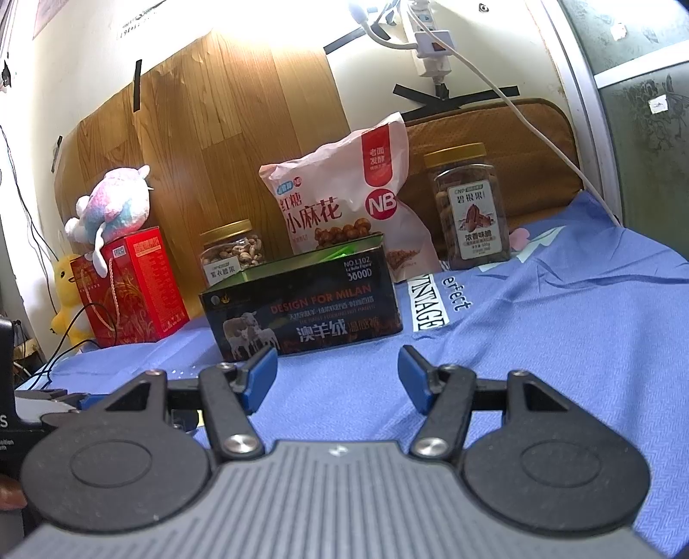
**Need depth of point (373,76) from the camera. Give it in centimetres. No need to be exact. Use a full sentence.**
From the lens, point (373,76) is about 46 cm away.

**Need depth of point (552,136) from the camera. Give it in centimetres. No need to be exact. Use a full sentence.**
From the lens, point (552,136) is about 42 cm away.

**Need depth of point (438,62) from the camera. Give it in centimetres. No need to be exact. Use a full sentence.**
From the lens, point (438,62) is about 40 cm away.

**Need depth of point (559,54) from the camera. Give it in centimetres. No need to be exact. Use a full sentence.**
From the lens, point (559,54) is about 36 cm away.

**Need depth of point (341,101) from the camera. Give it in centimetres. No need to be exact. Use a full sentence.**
From the lens, point (341,101) is about 48 cm away.

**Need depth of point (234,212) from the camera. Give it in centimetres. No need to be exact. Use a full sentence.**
From the lens, point (234,212) is about 55 cm away.

